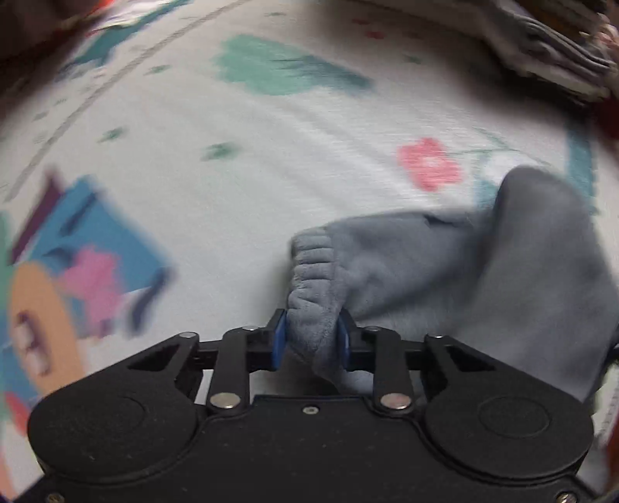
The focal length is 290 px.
**Say how far the point at (383, 494) is from the point at (419, 118).
[A] 0.292 meters
[B] 0.454 meters**
A

**Checking: how far is the point at (450, 281) from my camera right now?
[A] 0.319 meters
[B] 0.080 meters
[C] 0.040 meters
[D] 0.160 meters**
D

**Depth to the point at (419, 118), please.
[A] 0.248 meters
[B] 0.120 meters
[C] 0.058 meters
[D] 0.513 meters**
A

**Which is the more faraway one, the point at (109, 375) or the point at (80, 194)?
[A] the point at (80, 194)
[B] the point at (109, 375)**
A

**How far apart are the point at (109, 375) and the point at (80, 194) in real space, point to point?
[A] 0.803 meters
[B] 0.439 meters
[C] 0.240 meters**
C

